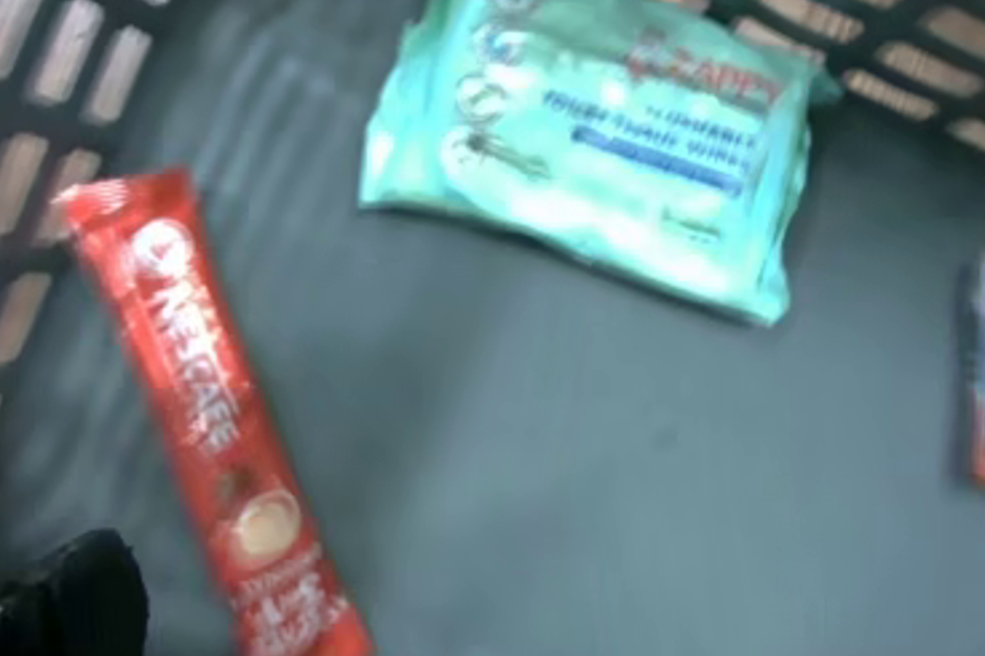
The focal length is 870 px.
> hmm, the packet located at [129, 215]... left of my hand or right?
left
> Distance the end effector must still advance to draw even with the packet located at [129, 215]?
15.0cm
